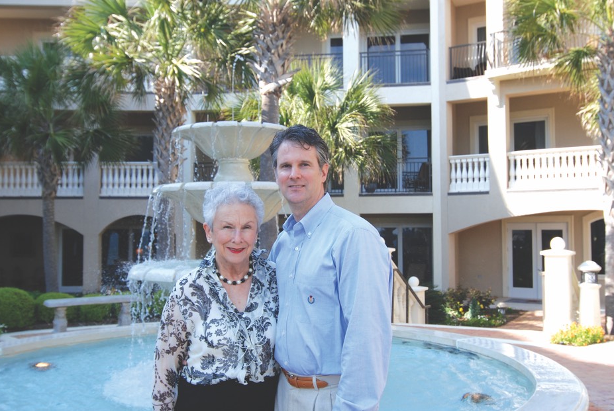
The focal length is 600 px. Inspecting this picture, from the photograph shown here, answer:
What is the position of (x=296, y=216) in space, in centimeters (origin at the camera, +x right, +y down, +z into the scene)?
(-5, 5, 260)

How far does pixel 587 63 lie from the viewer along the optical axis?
38.7ft

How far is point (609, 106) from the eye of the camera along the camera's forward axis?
11029mm

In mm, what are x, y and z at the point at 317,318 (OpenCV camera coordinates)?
(42, 442, 2343)

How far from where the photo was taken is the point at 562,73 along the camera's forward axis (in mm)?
12415

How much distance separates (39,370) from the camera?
6.51 m

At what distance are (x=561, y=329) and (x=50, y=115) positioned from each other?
12637mm

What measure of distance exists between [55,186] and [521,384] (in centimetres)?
1362

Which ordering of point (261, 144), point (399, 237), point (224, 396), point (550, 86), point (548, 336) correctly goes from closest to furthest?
1. point (224, 396)
2. point (261, 144)
3. point (548, 336)
4. point (550, 86)
5. point (399, 237)

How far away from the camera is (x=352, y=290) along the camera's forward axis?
2214mm

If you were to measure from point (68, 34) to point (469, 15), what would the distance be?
12.3 meters

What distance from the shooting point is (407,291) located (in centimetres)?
1156

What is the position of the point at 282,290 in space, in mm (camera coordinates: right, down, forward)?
(-105, 363, 2559)

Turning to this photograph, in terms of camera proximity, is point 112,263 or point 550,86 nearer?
point 550,86

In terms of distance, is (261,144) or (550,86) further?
(550,86)

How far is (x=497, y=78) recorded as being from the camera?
16.5 meters

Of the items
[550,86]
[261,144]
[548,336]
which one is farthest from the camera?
[550,86]

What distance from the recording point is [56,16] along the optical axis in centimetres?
1966

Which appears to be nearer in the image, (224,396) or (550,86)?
(224,396)

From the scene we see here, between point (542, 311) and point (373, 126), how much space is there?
256 inches

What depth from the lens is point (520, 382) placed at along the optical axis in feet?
18.3

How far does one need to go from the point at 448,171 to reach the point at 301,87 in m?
5.79

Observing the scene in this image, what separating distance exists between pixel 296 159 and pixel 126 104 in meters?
17.4
